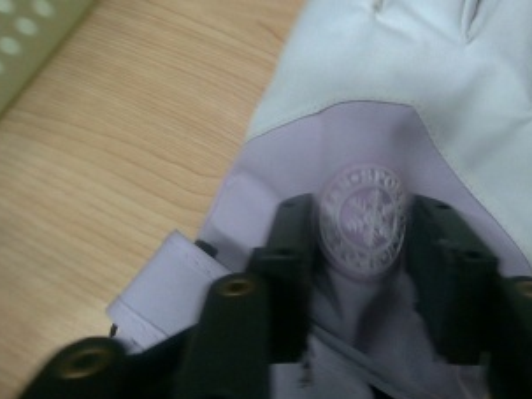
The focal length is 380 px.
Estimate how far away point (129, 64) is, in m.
0.228
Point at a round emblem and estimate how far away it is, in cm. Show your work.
Location: (364, 197)
Opposite edges: (320, 222), (404, 222)
Apparent span = 404 - 320 = 84 px
True span: about 2.0 cm
Distance from the camera = focal length * true span / apparent span = 380 * 2.0 / 84 = 9.0 cm
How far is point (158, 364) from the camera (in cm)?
5.8
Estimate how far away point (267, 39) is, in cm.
22.0
